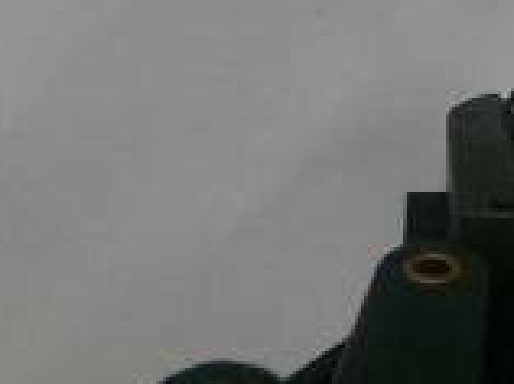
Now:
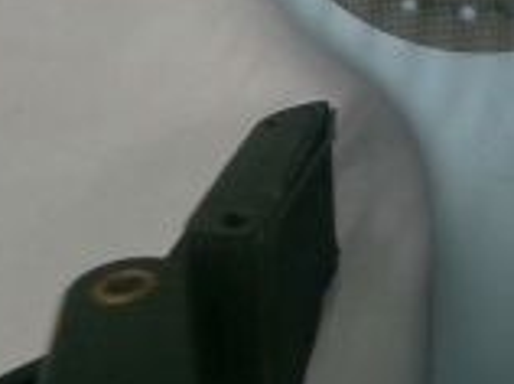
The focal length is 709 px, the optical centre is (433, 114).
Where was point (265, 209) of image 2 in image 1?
on the gripper
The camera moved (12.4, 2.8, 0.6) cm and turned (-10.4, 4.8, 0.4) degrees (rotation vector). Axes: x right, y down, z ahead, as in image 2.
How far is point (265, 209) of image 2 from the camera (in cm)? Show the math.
Same point in image 1: it moves with the camera, so can't triangulate
Depth by eye ≈ 6.8 cm
